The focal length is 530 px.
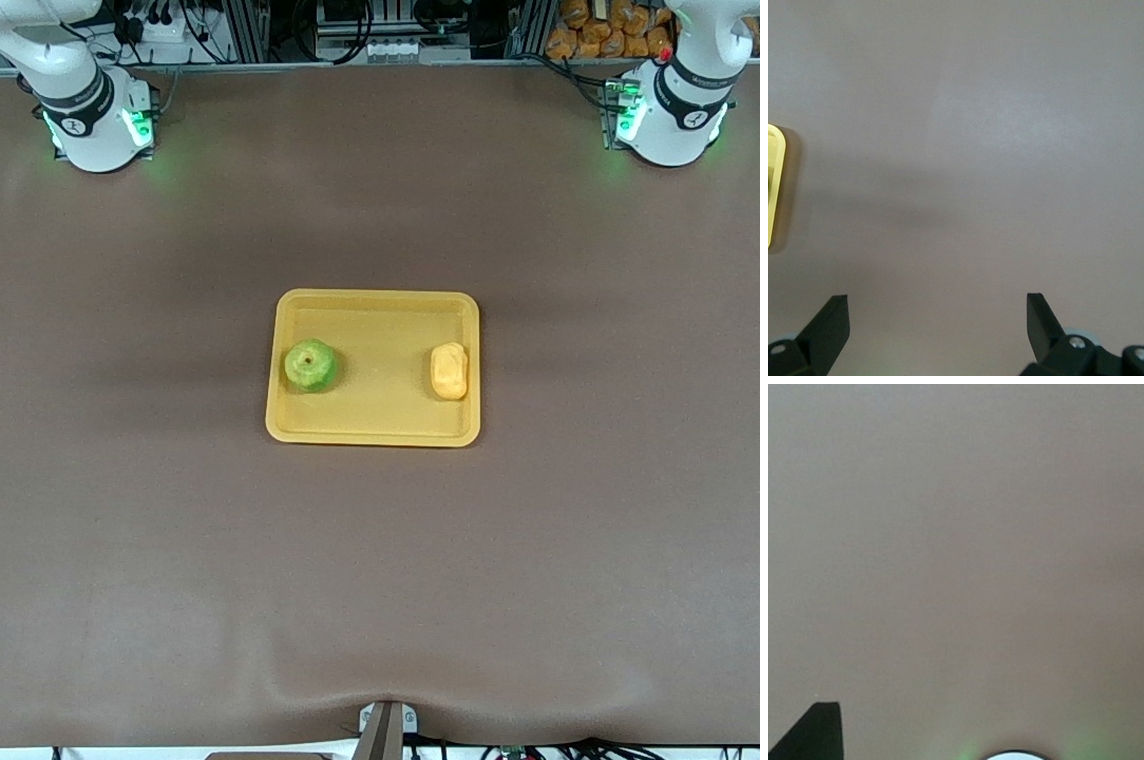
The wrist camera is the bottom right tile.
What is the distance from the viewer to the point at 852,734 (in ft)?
2.60

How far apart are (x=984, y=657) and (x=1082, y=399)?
351mm

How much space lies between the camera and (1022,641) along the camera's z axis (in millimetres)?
693

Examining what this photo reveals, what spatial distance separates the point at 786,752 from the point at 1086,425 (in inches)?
21.23

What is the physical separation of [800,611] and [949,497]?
0.26 meters

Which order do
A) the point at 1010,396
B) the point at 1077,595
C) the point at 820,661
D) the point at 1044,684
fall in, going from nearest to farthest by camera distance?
the point at 1010,396 → the point at 1077,595 → the point at 1044,684 → the point at 820,661

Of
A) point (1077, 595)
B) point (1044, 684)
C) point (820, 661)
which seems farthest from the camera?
point (820, 661)

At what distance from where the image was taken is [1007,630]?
69.2cm

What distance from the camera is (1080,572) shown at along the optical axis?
0.65m

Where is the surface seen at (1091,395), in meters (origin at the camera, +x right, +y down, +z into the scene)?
(0.153, -0.201, 0.579)

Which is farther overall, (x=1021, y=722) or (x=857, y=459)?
(x=1021, y=722)

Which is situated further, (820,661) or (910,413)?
(820,661)

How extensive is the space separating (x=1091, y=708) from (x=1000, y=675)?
0.13 metres

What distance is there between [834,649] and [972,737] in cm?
22.3

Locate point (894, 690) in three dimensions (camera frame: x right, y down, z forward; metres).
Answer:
(-0.080, 0.161, 0.755)

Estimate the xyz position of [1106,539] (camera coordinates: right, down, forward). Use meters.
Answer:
(0.183, -0.039, 0.628)

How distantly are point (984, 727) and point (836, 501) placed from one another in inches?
14.20

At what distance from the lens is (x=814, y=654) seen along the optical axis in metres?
0.76

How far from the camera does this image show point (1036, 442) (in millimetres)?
609

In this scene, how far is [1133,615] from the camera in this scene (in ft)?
2.13

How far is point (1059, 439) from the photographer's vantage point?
0.60 metres

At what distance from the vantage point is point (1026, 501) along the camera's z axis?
2.079ft

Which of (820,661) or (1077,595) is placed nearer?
(1077,595)
